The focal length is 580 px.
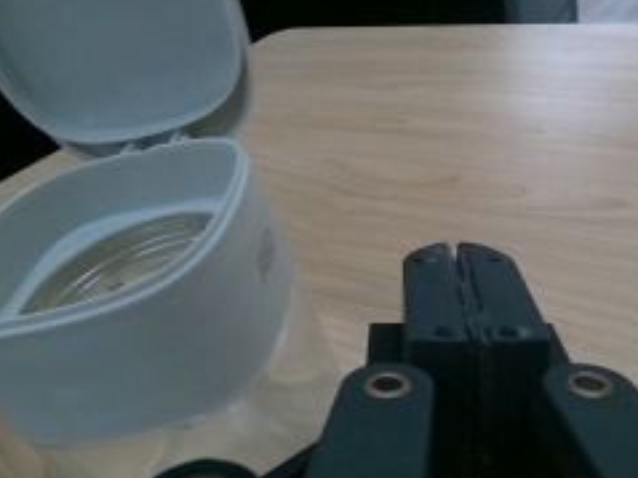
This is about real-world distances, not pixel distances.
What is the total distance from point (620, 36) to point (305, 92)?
25.3 centimetres

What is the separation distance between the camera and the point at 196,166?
0.176 m

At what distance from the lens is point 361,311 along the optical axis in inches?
9.91

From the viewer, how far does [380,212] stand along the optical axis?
0.311 m

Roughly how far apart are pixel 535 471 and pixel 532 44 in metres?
0.443

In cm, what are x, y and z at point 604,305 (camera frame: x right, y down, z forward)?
(11.0, 2.6, 20.9)

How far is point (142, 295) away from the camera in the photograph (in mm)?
119

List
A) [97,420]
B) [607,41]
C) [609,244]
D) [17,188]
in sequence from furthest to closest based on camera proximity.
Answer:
[17,188], [607,41], [609,244], [97,420]

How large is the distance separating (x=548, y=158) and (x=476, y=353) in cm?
25.8

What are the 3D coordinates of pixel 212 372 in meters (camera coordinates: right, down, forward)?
(-0.023, 0.030, 0.133)

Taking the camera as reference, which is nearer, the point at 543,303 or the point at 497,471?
the point at 497,471

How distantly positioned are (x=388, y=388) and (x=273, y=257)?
0.084 meters

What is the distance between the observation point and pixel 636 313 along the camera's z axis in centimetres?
20.1

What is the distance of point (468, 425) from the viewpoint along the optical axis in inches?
3.10

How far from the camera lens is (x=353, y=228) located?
307mm

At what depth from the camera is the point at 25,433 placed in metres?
0.143

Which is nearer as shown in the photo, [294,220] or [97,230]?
[97,230]

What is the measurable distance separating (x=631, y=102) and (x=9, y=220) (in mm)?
324

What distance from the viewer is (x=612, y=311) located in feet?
0.677

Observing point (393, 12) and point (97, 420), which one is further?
point (393, 12)

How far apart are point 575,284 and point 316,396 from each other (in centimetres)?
11.3

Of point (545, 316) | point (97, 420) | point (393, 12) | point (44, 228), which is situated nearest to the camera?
point (97, 420)

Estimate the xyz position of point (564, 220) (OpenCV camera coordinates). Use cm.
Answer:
(11.5, -0.9, 25.9)
